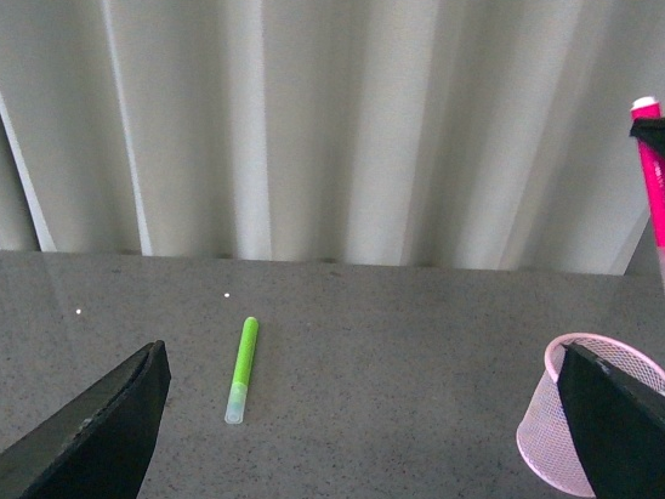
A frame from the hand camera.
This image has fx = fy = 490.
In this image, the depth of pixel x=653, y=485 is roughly 8 centimetres.
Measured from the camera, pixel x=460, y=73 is 58 centimetres away.
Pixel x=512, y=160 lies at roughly 59 centimetres from the camera.
